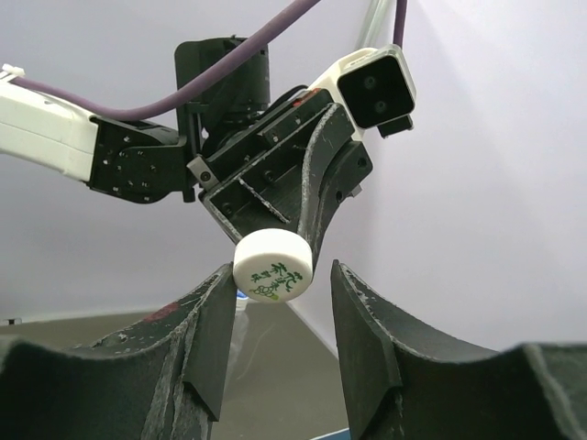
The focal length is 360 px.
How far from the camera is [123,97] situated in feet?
2.168

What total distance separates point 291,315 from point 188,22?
0.732 metres

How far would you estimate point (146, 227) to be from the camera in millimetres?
796

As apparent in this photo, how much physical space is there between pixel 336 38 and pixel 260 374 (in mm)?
782

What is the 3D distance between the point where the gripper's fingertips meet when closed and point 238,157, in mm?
94

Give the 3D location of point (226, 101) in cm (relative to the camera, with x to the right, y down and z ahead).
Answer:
(-5.2, -9.4, 27.6)

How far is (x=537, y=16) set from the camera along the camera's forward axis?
24.45 inches

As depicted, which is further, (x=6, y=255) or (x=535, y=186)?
(x=6, y=255)

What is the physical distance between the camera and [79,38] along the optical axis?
0.587m

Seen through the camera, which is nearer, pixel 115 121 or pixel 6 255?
pixel 115 121

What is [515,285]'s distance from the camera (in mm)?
623

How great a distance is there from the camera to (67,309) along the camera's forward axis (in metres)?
0.773

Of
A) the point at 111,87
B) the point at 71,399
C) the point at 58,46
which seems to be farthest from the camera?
the point at 111,87

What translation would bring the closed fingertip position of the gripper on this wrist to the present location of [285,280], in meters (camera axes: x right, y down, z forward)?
(0.001, 0.001, -0.014)

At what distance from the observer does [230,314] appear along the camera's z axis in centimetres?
12.9

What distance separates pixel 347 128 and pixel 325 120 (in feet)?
0.077

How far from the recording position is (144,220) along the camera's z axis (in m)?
0.788

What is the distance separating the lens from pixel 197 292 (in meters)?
0.110

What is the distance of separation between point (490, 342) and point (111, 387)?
73.7 cm

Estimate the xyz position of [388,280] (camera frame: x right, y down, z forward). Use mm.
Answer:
(218, 133, 824)

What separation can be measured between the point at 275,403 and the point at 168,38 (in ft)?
2.336

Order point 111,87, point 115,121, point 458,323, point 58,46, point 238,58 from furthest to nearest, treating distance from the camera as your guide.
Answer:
point 458,323 > point 111,87 > point 58,46 > point 115,121 > point 238,58

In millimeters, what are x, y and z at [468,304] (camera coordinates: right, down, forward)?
(334, 156, 682)

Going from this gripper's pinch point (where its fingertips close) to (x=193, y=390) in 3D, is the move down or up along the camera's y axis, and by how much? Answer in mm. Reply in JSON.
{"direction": "down", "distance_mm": 18}

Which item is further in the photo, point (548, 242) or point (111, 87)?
point (111, 87)

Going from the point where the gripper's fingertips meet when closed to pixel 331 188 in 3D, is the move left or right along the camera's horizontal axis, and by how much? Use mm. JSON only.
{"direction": "right", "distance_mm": 25}

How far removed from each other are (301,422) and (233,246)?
46.2 centimetres
